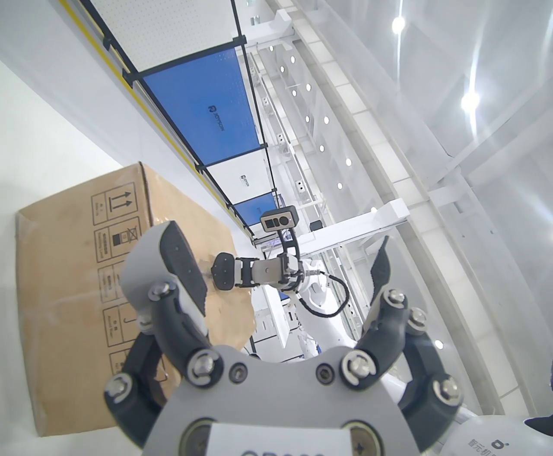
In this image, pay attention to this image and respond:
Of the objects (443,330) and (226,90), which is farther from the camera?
(443,330)

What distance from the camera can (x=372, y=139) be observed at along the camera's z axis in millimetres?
5098

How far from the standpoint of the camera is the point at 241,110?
2.587 metres

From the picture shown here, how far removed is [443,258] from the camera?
4284mm

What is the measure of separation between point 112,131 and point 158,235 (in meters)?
1.966

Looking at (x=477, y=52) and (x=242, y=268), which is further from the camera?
(x=477, y=52)

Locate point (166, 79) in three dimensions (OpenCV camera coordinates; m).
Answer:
(-1.159, -1.502, 1.990)

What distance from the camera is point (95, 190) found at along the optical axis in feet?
0.682

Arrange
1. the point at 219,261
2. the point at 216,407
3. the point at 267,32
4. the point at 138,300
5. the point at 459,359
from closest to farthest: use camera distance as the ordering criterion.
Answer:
the point at 216,407
the point at 138,300
the point at 219,261
the point at 459,359
the point at 267,32

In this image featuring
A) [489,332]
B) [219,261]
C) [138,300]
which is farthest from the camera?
[489,332]

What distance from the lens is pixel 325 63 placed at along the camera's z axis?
5.664m

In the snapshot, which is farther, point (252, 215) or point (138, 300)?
point (252, 215)

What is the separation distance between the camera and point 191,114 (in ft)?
7.949

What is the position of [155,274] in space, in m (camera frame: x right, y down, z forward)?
(-0.048, 0.017, 0.076)

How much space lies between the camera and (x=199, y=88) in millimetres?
2176

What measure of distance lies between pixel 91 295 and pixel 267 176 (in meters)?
4.044

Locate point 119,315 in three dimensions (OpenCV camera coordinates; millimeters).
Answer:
(-143, 77, 175)

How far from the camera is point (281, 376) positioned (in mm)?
61

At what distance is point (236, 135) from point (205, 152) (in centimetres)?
55.0

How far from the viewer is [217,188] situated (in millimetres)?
3948

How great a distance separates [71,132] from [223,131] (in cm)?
279.2

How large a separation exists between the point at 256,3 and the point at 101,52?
667.7 centimetres

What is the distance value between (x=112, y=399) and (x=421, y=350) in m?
0.106
